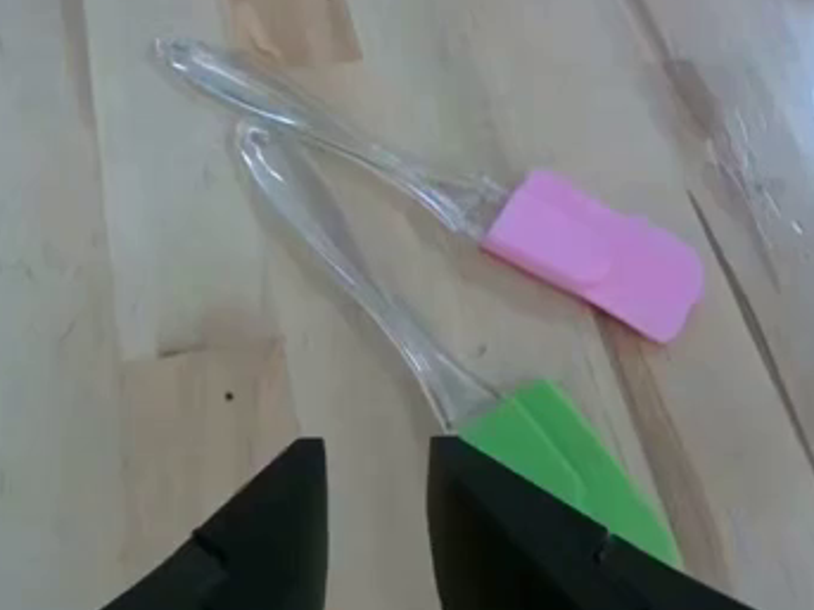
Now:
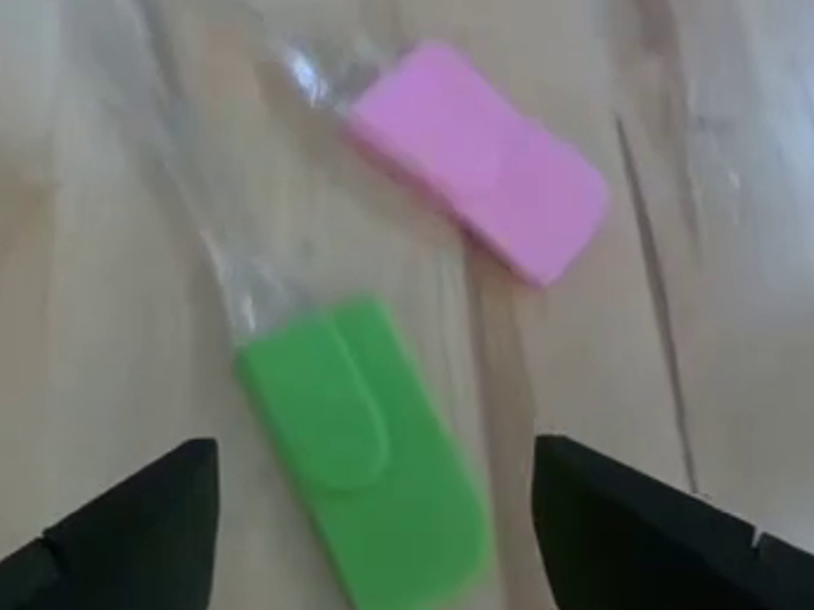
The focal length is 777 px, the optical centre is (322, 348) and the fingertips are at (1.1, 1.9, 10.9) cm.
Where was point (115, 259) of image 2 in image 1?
[340, 385]
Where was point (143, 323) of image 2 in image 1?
[375, 431]
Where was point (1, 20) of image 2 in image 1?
[207, 215]
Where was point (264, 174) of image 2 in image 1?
[433, 296]
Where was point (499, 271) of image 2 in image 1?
[629, 335]
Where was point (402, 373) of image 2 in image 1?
[581, 435]
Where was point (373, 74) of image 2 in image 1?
[499, 207]
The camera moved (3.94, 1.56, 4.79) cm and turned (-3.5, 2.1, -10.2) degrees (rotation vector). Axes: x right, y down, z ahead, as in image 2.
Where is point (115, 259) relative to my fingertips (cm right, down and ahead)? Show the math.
Same point in image 1: (340, 385)
Lens distortion: small
Corrected for the turn = (340, 385) rotated by (3.5, -2.1, 10.2) degrees = (309, 338)
Parallax in x = 309 - 115 = 194 px
Pixels from centre = 309 - 322 = -13 px
Depth = (focal length * move right - pixels from centre * move ahead) / parallax = (777 * 3.94 - (-13) * 4.79) / 194 = (3061.38 - (-62.27)) / 194 = 3123.65 / 194 = 16.1 cm
Right of the camera = (x - centre x) * depth / focal length = (115 - 322) * 16.1 / 777 = -4.3 cm
Down from the camera = (y - centre y) * depth / focal length = (259 - 348) * 16.1 / 777 = -1.8 cm
Offset = (right, down, depth) - fingertips = (-4.3, -1.8, 16.1) - (1.1, 1.9, 10.9) = (-5.4, -3.7, 5.2) cm
If I closed now, would that point be between the fingertips? no
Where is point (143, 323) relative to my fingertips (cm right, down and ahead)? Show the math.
Same point in image 1: (375, 431)
Lens distortion: small
Corrected for the turn = (375, 431) rotated by (3.5, -2.1, 10.2) degrees = (335, 389)
Parallax in x = 335 - 143 = 192 px
Pixels from centre = 335 - 322 = 13 px
Depth = (focal length * move right - pixels from centre * move ahead) / parallax = (777 * 3.94 - 13 * 4.79) / 192 = (3061.38 - 62.27) / 192 = 2999.11 / 192 = 15.6 cm
Right of the camera = (x - centre x) * depth / focal length = (143 - 322) * 15.6 / 777 = -3.6 cm
Down from the camera = (y - centre y) * depth / focal length = (323 - 348) * 15.6 / 777 = -0.5 cm
Offset = (right, down, depth) - fingertips = (-3.6, -0.5, 15.6) - (1.1, 1.9, 10.9) = (-4.7, -2.4, 4.7) cm
If I closed now, would that point be between the fingertips? no
